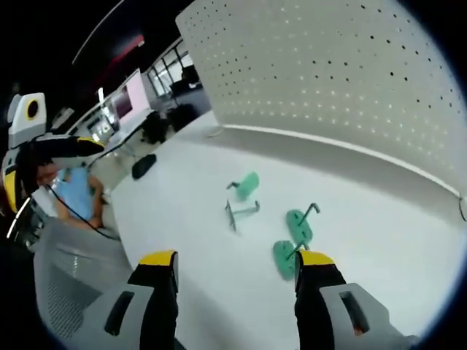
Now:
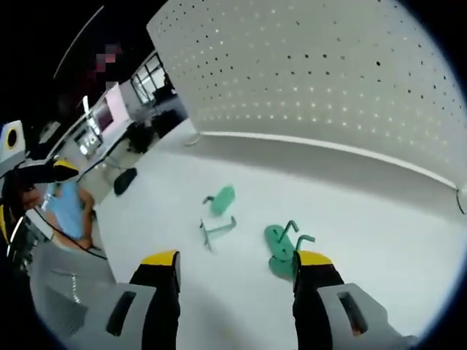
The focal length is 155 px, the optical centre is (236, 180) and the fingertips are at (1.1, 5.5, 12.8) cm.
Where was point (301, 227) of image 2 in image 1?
[321, 210]
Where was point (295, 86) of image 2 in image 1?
[317, 89]
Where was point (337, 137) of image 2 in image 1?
[353, 138]
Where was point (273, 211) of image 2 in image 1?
[294, 198]
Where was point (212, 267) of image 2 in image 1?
[236, 247]
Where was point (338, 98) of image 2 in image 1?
[356, 103]
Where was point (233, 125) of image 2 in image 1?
[256, 120]
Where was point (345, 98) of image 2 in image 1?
[362, 104]
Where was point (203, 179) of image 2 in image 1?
[224, 168]
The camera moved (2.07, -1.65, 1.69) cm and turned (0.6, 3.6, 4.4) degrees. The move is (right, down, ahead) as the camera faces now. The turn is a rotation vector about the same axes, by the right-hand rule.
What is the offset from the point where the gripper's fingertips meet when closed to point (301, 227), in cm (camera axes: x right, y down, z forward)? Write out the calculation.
Same point in image 1: (321, 210)
Lens distortion: too large to triangulate
Estimated depth ~ 15.6 cm
Right of the camera ~ 7.2 cm
Down from the camera ~ 5.3 cm
Offset = (right, down, depth) - fingertips = (7.2, 5.3, 15.6) - (1.1, 5.5, 12.8) = (6.1, -0.2, 2.8) cm
Between the fingers? no
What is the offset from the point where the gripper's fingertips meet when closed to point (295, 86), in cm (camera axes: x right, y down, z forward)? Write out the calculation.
Same point in image 1: (317, 89)
Lens distortion: too large to triangulate
Estimated depth ~ 18.6 cm
Right of the camera ~ 8.7 cm
Down from the camera ~ -13.9 cm
Offset = (right, down, depth) - fingertips = (8.7, -13.9, 18.6) - (1.1, 5.5, 12.8) = (7.6, -19.4, 5.8) cm
Between the fingers? no
